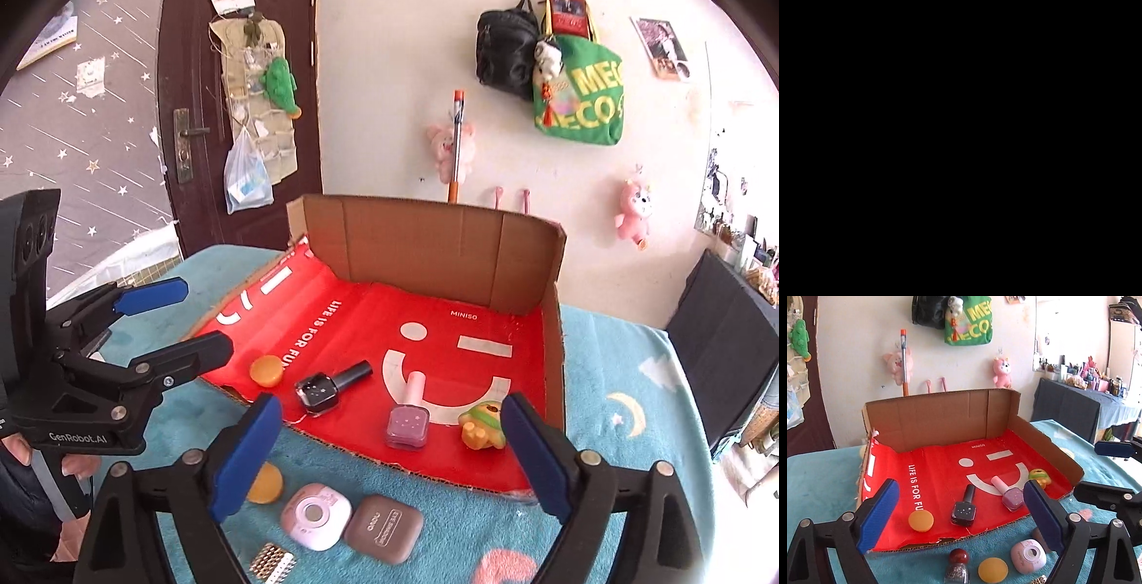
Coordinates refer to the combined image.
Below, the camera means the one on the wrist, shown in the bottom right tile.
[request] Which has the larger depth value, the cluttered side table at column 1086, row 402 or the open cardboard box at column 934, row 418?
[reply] the cluttered side table
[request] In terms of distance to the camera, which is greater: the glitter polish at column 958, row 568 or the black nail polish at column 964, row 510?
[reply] the black nail polish
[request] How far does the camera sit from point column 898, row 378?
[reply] 99.6 centimetres
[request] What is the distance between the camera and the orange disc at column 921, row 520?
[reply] 22.3 centimetres
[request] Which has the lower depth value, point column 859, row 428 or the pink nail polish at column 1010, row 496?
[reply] the pink nail polish at column 1010, row 496
